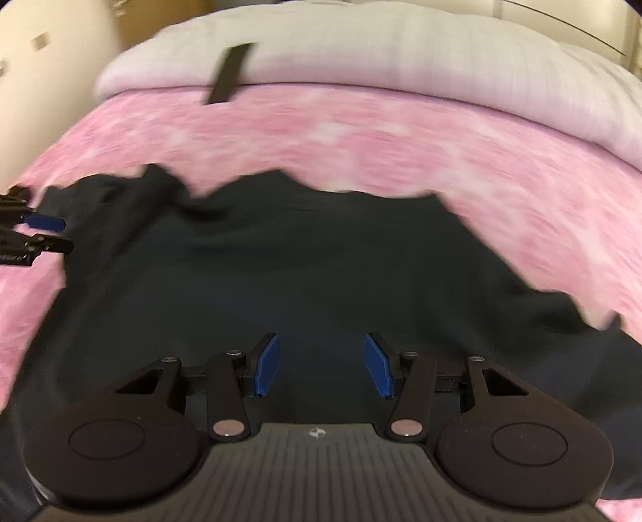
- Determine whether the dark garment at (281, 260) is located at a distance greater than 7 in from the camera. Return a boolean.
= true
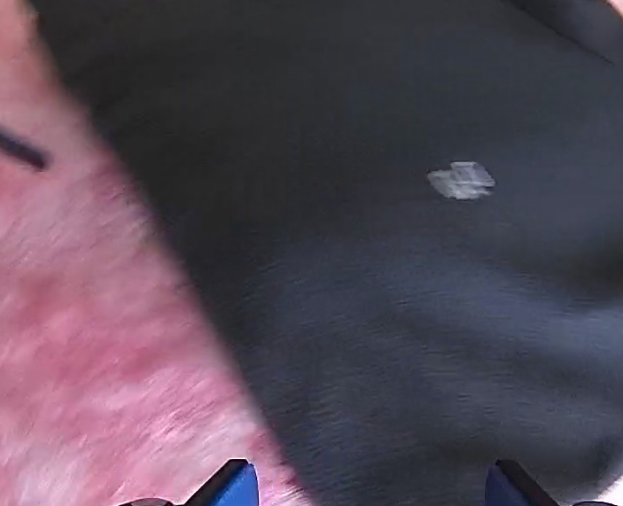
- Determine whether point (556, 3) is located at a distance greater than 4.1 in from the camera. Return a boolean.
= true
